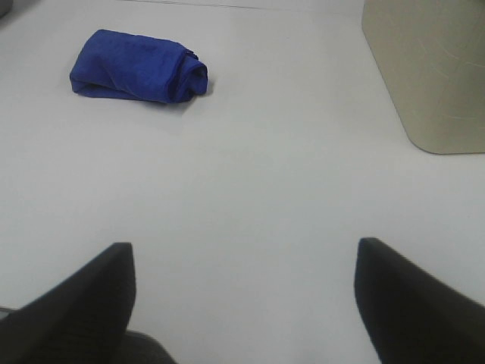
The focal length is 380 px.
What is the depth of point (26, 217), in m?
0.390
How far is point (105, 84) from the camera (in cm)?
48.8
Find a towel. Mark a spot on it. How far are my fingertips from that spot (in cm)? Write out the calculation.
Where the fingertips would meet: at (243, 267), depth ≈ 12.0 cm
Towel: at (118, 64), depth ≈ 46.3 cm
Ahead = object depth - fingertip depth = 46.3 - 12.0 = 34.3 cm
Right of the fingertips ≈ -15.1 cm
Down from the fingertips ≈ -15.8 cm
Distance = √(ahead² + right² + down²) = √(34.3² + (-15.1)² + (-15.8)²) = 40.7 cm
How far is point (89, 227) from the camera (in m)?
0.383
